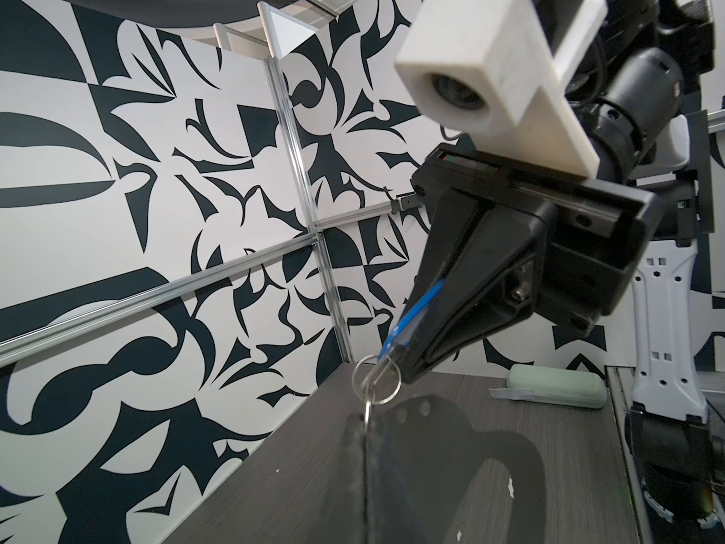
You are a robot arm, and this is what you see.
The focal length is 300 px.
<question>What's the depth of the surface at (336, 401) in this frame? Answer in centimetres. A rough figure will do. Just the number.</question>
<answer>85</answer>
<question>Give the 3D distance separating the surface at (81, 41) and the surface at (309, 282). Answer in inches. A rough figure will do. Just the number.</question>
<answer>28</answer>
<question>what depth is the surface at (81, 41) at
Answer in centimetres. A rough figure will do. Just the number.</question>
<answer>55</answer>
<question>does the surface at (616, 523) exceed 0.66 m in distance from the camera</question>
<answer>nope</answer>
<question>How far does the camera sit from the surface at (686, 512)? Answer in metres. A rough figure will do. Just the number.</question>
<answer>0.37</answer>
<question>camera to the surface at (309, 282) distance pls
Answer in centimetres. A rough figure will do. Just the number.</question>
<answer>100</answer>
